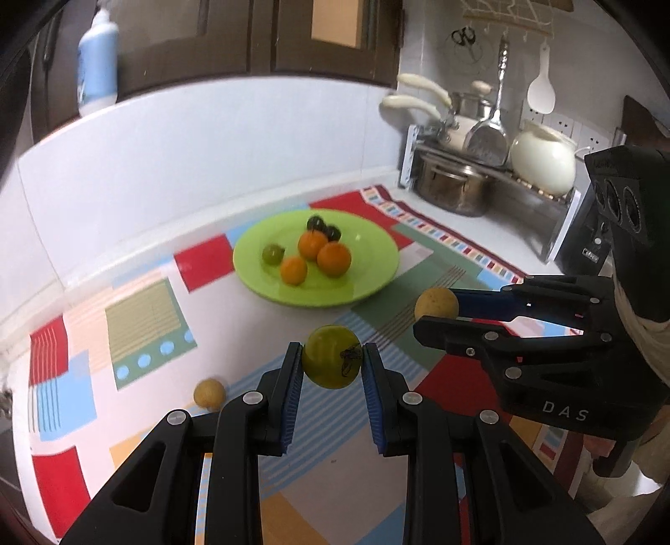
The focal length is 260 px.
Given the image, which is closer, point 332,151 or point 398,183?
point 332,151

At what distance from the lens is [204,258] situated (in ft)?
1.052

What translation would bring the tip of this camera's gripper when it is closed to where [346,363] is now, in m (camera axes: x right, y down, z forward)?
(0.006, -0.002, -0.027)

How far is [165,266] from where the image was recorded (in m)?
0.297

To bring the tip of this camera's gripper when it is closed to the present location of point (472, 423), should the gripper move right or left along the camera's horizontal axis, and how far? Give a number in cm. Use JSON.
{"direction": "right", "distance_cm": 4.6}

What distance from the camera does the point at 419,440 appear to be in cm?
6.0

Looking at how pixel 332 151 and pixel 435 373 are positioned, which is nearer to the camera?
pixel 435 373

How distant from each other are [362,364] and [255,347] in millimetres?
150

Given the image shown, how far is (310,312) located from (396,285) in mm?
114

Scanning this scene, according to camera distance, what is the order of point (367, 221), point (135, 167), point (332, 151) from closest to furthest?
1. point (135, 167)
2. point (367, 221)
3. point (332, 151)

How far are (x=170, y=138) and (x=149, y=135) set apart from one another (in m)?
0.030

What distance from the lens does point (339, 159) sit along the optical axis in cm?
44.7

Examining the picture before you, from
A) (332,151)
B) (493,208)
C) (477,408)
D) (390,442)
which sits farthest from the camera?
(493,208)

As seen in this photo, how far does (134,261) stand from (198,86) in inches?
9.68

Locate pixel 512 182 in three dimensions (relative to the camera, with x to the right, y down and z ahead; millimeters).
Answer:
(341, -192, 374)

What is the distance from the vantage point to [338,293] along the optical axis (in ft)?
0.914

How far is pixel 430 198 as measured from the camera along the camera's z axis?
521mm

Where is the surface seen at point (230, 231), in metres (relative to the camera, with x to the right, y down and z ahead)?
(-0.151, -0.078, 0.356)

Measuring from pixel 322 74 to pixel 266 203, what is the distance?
0.933ft

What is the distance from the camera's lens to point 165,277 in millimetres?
292

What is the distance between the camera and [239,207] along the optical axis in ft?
1.177

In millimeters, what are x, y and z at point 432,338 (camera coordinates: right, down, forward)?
(54, 29, 130)

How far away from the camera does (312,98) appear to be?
0.334 metres

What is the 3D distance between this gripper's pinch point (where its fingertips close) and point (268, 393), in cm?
4.9

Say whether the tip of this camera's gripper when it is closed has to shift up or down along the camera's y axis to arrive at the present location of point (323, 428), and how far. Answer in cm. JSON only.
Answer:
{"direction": "down", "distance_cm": 7.7}

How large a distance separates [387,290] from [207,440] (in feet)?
0.868
